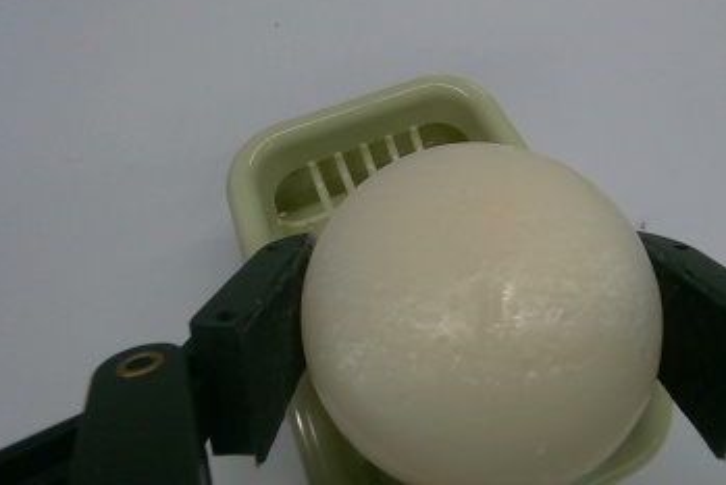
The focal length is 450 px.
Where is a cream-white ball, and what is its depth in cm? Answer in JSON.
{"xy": [481, 300], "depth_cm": 7.1}
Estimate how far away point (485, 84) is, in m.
0.186
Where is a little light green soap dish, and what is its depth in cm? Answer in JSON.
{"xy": [302, 163], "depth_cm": 14.2}
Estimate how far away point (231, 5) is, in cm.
20.8
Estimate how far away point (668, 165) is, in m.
0.169
